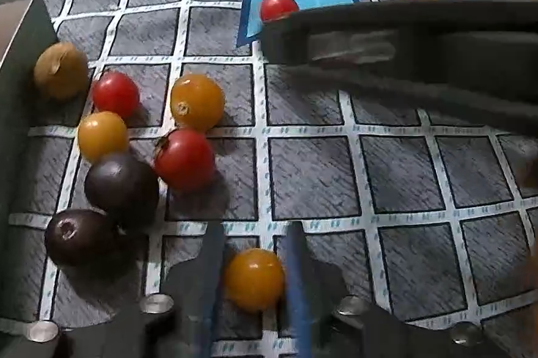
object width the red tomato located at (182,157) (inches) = 0.8
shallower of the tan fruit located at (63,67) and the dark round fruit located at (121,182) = dark round fruit
